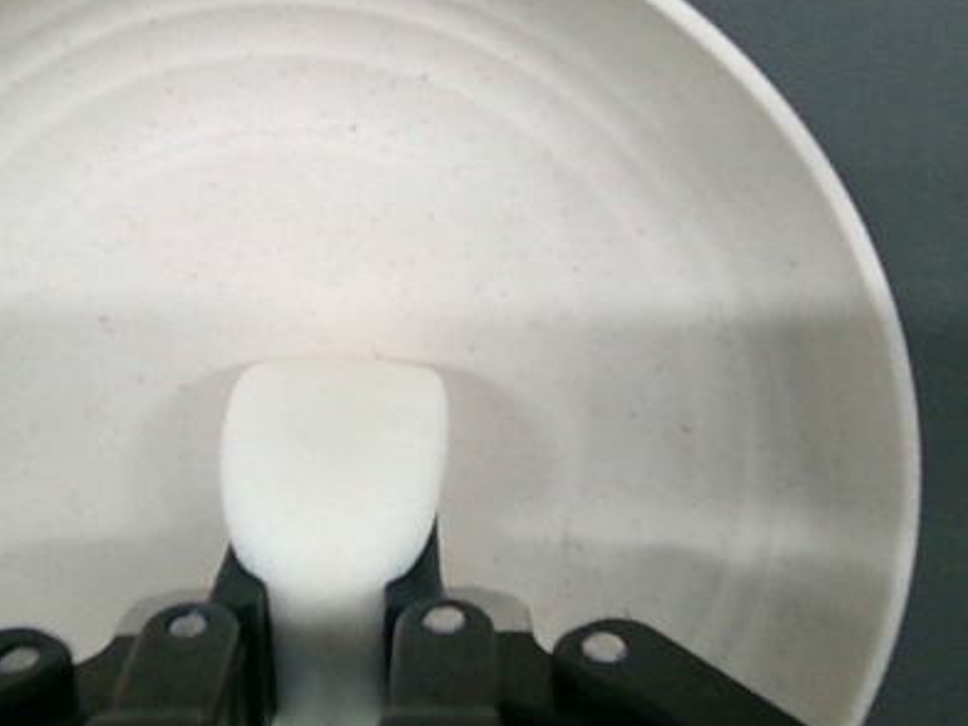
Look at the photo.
### At which pixel can you see a white spatula, and how far away, in meters?
(329, 485), 0.134 metres

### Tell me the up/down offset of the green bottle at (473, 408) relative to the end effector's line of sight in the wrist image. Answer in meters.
Not in the image

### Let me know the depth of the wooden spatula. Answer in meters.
No wooden spatula in this image

